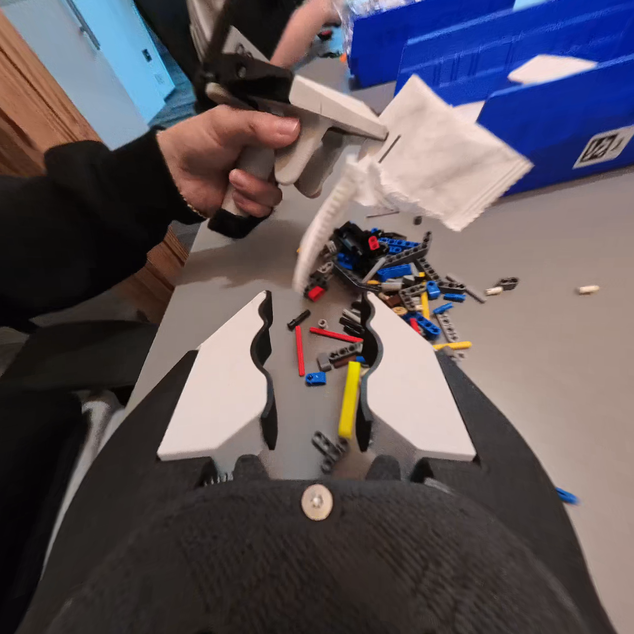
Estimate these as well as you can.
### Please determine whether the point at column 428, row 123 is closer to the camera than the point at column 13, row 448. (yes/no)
Yes.

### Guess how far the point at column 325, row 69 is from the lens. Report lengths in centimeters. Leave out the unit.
70.4

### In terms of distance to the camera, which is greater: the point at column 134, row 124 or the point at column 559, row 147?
point at column 134, row 124

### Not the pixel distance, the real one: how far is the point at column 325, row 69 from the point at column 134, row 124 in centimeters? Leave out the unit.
357.9

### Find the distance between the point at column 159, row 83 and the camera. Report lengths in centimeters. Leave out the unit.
378.1

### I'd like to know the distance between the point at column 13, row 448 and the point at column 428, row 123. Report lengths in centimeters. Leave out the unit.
37.5

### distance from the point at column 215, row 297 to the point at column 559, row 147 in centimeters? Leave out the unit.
36.0

